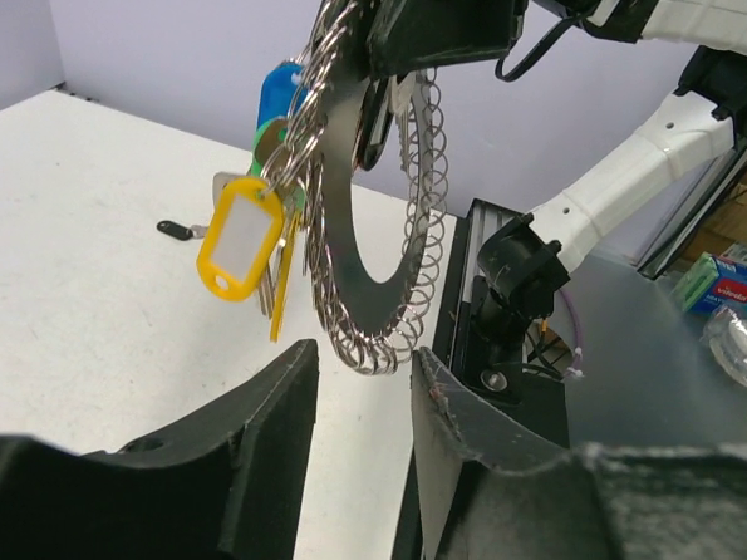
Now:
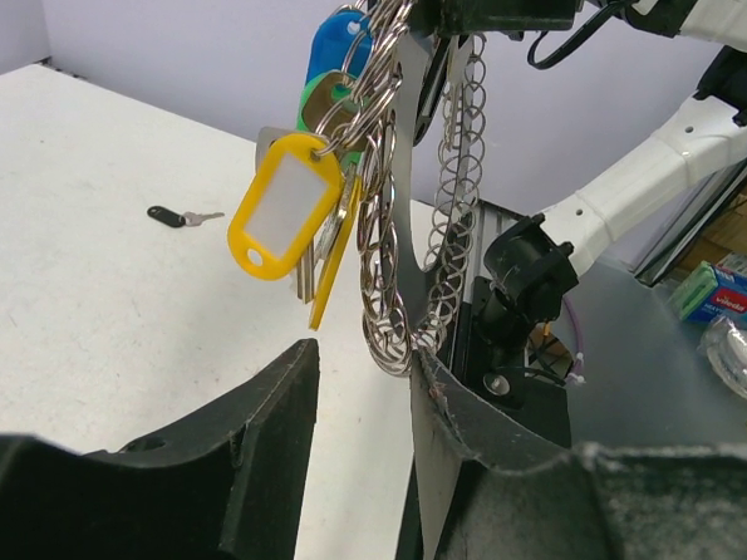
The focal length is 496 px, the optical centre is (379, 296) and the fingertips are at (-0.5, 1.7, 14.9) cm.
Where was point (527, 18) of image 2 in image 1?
[460, 53]
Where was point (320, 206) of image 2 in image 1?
[269, 237]
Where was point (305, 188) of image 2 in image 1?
[255, 223]
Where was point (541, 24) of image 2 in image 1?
[477, 56]
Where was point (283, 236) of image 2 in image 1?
[242, 264]
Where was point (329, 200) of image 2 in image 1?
[275, 232]
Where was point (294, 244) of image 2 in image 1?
[251, 270]
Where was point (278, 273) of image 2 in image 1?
[242, 295]
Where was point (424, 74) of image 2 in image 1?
[361, 113]
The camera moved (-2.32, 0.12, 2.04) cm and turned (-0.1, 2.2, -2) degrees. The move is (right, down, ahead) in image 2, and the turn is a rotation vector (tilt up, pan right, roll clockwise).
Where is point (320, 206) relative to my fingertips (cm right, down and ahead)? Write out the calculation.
In image 1: (269, 237)
Lens distortion: small
Without the rotation = (269, 237) rotated by (0.1, -2.2, 2) degrees = (251, 231)
Disparity in x = 251 - 320 = -69 px
Pixels from centre = 251 - 379 = -128 px
Depth = (focal length * move right - pixels from centre * move ahead) / disparity = (496 * (-2.32) - (-128) * 2.04) / (-69) = (-1150.72 - (-261.12)) / (-69) = -889.6 / (-69) = 12.9 cm
Right of the camera = (x - centre x) * depth / focal length = (320 - 379) * 12.9 / 496 = -1.5 cm
Down from the camera = (y - centre y) * depth / focal length = (206 - 296) * 12.9 / 496 = -2.3 cm
Offset = (right, down, depth) - fingertips = (-1.5, -2.3, 12.9) - (-0.5, 1.7, 14.9) = (-1.0, -4.0, -2.0) cm
Between the fingers? no
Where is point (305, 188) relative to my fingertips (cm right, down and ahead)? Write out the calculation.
In image 1: (255, 223)
Lens distortion: small
Without the rotation = (255, 223) rotated by (0.1, -2.2, 2) degrees = (237, 217)
Disparity in x = 237 - 305 = -68 px
Pixels from centre = 237 - 379 = -142 px
Depth = (focal length * move right - pixels from centre * move ahead) / disparity = (496 * (-2.32) - (-142) * 2.04) / (-68) = (-1150.72 - (-289.68)) / (-68) = -861.04 / (-68) = 12.7 cm
Right of the camera = (x - centre x) * depth / focal length = (305 - 379) * 12.7 / 496 = -1.9 cm
Down from the camera = (y - centre y) * depth / focal length = (188 - 296) * 12.7 / 496 = -2.8 cm
Offset = (right, down, depth) - fingertips = (-1.9, -2.8, 12.7) - (-0.5, 1.7, 14.9) = (-1.4, -4.5, -2.2) cm
Between the fingers? no
